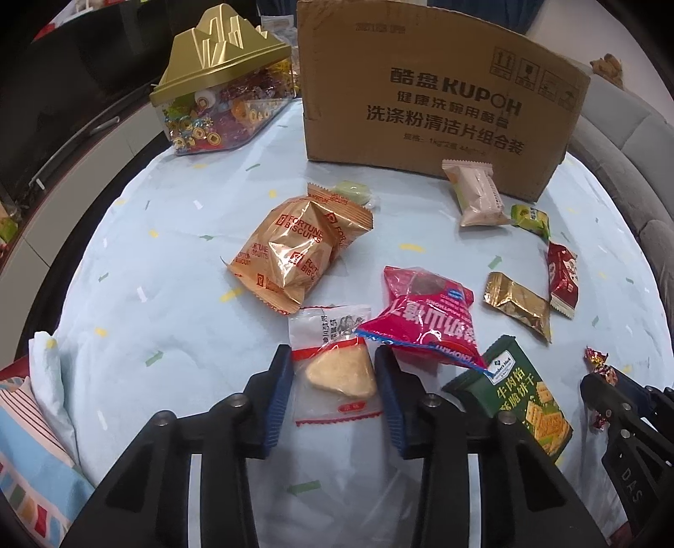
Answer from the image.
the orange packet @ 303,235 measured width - 4.4cm
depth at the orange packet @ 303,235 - 12.7cm
